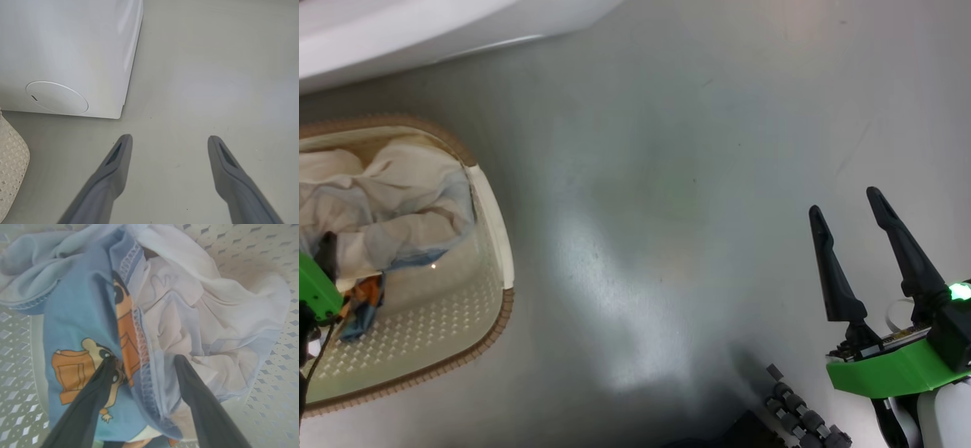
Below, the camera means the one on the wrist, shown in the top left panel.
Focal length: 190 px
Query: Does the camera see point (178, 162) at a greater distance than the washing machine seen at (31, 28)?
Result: yes
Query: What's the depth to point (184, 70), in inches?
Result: 19.7 inches
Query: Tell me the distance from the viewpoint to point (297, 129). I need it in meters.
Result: 0.396 meters
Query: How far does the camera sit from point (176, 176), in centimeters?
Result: 35.5 centimeters
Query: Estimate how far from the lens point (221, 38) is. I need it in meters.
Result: 0.566 meters
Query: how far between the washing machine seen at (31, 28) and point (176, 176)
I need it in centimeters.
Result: 31.6 centimeters
